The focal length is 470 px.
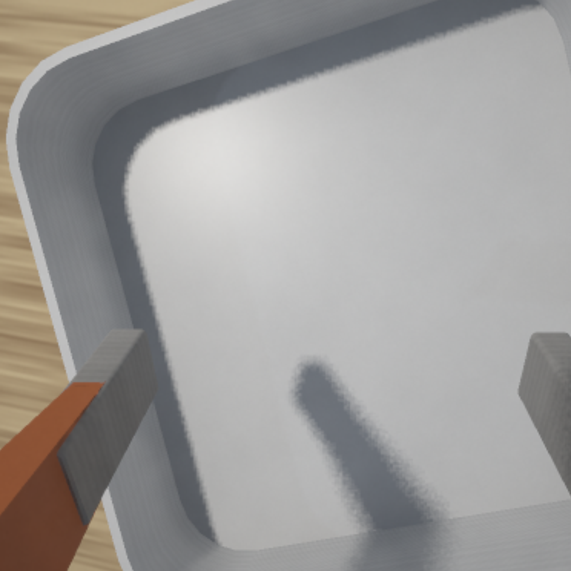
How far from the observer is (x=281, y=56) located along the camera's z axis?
0.641 feet

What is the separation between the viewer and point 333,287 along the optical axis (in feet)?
0.64

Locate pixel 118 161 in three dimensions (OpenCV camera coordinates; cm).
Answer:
(-7.1, -5.3, 21.4)

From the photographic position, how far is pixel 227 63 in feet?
0.64

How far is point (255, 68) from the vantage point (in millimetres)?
198

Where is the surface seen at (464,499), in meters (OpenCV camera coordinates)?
(0.074, 0.088, 0.188)

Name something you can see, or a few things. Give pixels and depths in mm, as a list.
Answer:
- tray (370, 263): 192 mm

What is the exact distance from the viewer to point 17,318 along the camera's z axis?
0.23 m

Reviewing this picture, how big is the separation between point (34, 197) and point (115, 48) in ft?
0.19

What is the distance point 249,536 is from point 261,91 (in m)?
0.19

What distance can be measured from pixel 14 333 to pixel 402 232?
0.18 m

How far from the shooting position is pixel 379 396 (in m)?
0.19

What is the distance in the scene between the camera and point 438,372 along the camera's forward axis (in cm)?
18.8

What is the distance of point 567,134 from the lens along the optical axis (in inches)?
6.81
